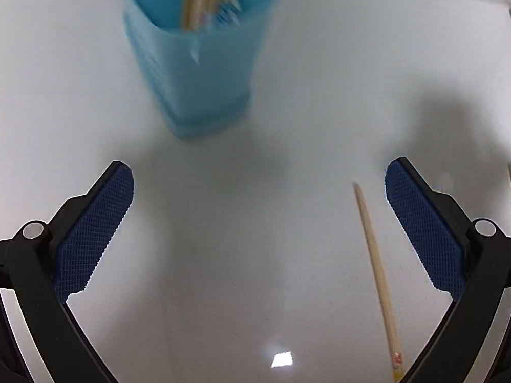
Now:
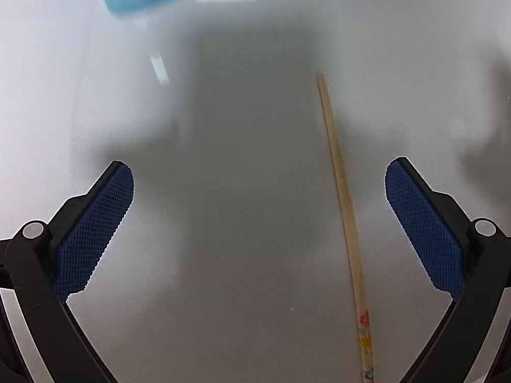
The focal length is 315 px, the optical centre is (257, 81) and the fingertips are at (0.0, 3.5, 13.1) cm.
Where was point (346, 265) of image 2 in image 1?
[381, 323]
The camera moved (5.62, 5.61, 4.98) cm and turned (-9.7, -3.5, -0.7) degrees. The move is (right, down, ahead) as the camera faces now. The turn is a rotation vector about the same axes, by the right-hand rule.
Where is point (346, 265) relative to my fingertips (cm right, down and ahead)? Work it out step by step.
Match in image 1: (381, 323)
Lens distortion: too large to triangulate
Estimated depth ≈ 16.3 cm
Right of the camera ≈ 5.5 cm
Down from the camera ≈ 11.3 cm
Offset = (right, down, depth) - fingertips = (5.5, 11.3, 16.3) - (0.0, 3.5, 13.1) = (5.5, 7.8, 3.2) cm
Between the fingers? no
